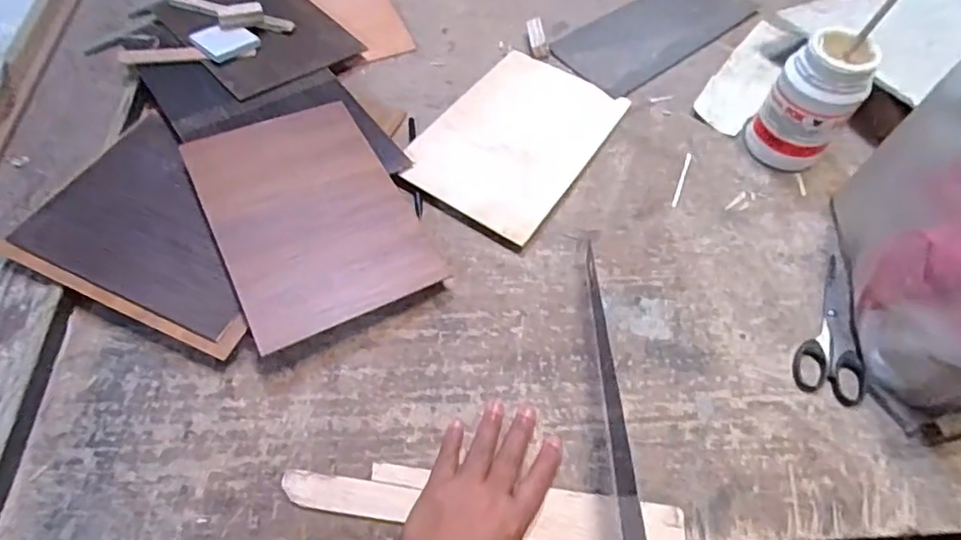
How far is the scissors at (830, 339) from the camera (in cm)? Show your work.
Edge pixels: (837, 252), (837, 401)
True span across the line of sight ≈ 13.9 cm
Span in pixels = 401 - 252 = 149 px
Focal length ≈ 590 px
Depth = focal length × true span / span in pixels = 590 × 13.9 / 149 = 55.0 cm
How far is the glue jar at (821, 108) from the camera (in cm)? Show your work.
Edge pixels: (870, 40), (767, 166)
True span across the line of sight ≈ 16.7 cm
Span in pixels = √((870 - 767)² + (166 - 40)²) = 163 px
Depth = focal length × true span / span in pixels = 590 × 16.7 / 163 = 60.4 cm
